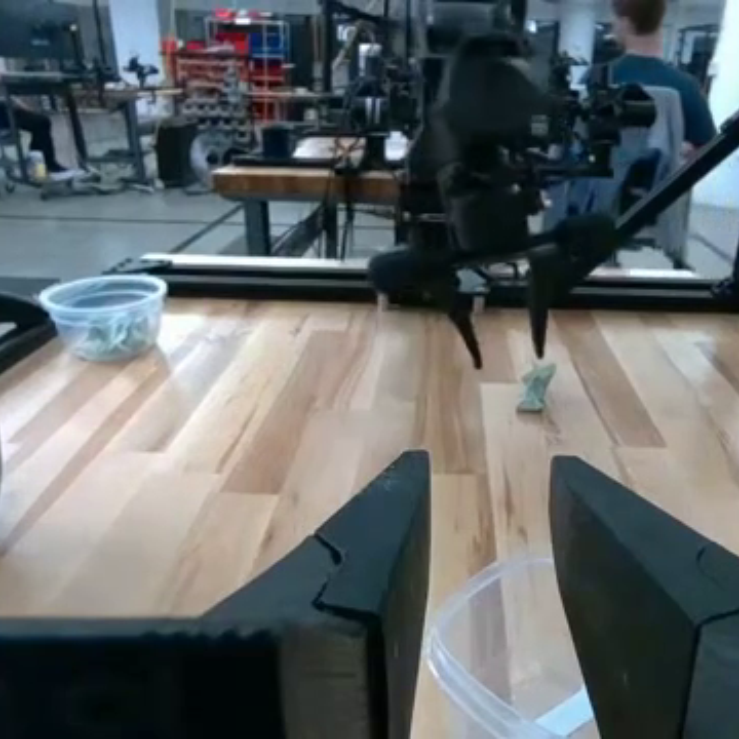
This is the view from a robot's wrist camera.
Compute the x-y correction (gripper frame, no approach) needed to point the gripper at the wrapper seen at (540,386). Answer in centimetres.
7.3 centimetres right / 14.2 centimetres down
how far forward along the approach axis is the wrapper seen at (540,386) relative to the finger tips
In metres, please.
0.419 metres
